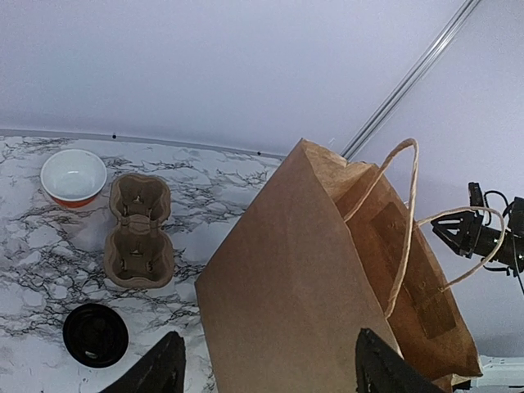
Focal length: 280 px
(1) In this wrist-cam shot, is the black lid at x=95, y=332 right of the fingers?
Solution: no
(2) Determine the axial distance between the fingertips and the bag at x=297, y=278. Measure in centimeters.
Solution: 11.5 cm or so.
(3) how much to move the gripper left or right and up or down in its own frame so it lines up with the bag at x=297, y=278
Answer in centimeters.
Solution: Move the gripper 2.4 cm right and 6.5 cm down.
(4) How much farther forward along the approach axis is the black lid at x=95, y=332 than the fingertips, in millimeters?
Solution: That'd be 133 mm.
